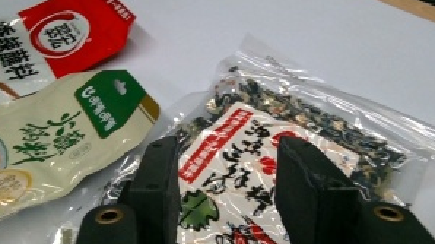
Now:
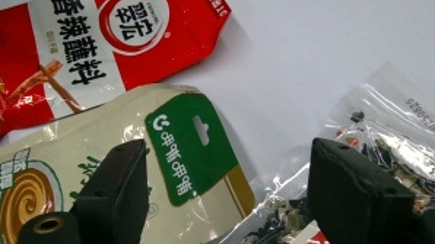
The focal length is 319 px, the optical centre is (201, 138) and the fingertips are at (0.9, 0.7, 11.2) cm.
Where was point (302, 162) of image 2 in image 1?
[198, 102]
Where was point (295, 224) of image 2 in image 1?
[196, 132]
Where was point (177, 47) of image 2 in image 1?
[97, 46]
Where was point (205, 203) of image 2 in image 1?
[125, 128]
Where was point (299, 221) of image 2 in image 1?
[199, 129]
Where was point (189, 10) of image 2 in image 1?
[104, 22]
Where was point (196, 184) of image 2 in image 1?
[119, 120]
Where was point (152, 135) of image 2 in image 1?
[82, 101]
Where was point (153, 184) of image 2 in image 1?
[85, 131]
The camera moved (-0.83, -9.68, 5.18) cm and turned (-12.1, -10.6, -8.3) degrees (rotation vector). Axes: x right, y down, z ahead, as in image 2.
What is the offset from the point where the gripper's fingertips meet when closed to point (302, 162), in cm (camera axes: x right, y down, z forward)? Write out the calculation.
Same point in image 1: (198, 102)
Lens distortion: small
Without the rotation = (198, 102) rotated by (12.1, 10.6, 8.3) degrees = (270, 34)
Disparity in y = 34 - 162 = -128 px
Pixels from centre = 34 - 138 = -104 px
Depth = (focal length * move down - pixels from centre * move ahead) / disparity = (319 * (-9.68) - (-104) * 5.18) / (-128) = (-3087.92 - (-538.72)) / (-128) = -2549.2 / (-128) = 19.9 cm
Right of the camera = (x - centre x) * depth / focal length = (302 - 201) * 19.9 / 319 = 6.3 cm
Down from the camera = (y - centre y) * depth / focal length = (162 - 138) * 19.9 / 319 = 1.5 cm
From the fingertips = (right, down, depth) - fingertips = (6.3, 1.5, 19.9) - (0.9, 0.7, 11.2) = (5.4, 0.8, 8.7) cm
Between the fingers? no
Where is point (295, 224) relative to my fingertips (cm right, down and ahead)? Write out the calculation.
Same point in image 1: (196, 132)
Lens distortion: small
Without the rotation = (196, 132) rotated by (12.1, 10.6, 8.3) degrees = (262, 66)
Disparity in y = 66 - 224 = -158 px
Pixels from centre = 66 - 138 = -72 px
Depth = (focal length * move down - pixels from centre * move ahead) / disparity = (319 * (-9.68) - (-72) * 5.18) / (-158) = (-3087.92 - (-372.96)) / (-158) = -2714.96 / (-158) = 17.2 cm
Right of the camera = (x - centre x) * depth / focal length = (295 - 201) * 17.2 / 319 = 5.1 cm
Down from the camera = (y - centre y) * depth / focal length = (224 - 138) * 17.2 / 319 = 4.6 cm
From the fingertips = (right, down, depth) - fingertips = (5.1, 4.6, 17.2) - (0.9, 0.7, 11.2) = (4.2, 3.9, 6.0) cm
Between the fingers? no
